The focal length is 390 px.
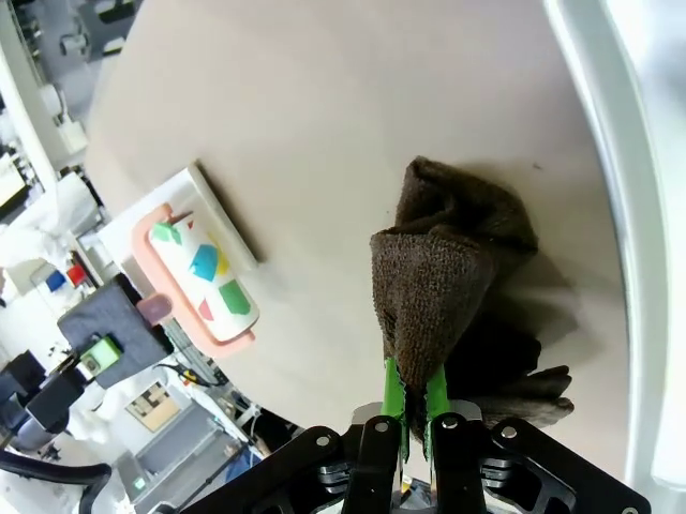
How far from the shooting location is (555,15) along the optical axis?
0.078 meters

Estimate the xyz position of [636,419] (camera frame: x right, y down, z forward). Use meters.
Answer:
(0.137, 0.069, 0.132)

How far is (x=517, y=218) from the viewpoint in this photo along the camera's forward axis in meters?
0.148

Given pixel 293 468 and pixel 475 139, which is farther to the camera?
pixel 475 139

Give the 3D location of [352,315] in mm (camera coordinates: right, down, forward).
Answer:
(11, 35, 293)

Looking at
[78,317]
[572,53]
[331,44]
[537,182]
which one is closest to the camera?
[572,53]

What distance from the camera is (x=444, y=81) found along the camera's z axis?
13.9cm

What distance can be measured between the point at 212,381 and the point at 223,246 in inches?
74.02

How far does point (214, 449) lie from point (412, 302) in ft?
16.480

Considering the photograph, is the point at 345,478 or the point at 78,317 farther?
the point at 78,317

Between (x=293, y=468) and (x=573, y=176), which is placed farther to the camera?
(x=573, y=176)

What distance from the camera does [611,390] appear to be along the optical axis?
167 millimetres

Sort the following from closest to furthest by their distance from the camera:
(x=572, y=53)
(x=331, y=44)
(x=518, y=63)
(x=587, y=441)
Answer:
(x=572, y=53) < (x=518, y=63) < (x=331, y=44) < (x=587, y=441)

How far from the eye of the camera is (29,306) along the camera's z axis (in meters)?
4.097

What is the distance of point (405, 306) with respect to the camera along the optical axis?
4.65 inches

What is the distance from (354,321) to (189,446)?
5.416 meters

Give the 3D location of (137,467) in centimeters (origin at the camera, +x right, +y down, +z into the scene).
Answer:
(-276.4, 275.4, 444.5)

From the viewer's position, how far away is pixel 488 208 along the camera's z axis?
14.9cm

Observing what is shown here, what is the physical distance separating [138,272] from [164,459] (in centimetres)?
549.7

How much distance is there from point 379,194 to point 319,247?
0.078 meters

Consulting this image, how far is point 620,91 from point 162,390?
9.748ft

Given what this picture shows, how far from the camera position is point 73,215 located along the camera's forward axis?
1654 millimetres

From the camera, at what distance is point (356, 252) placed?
0.243 metres
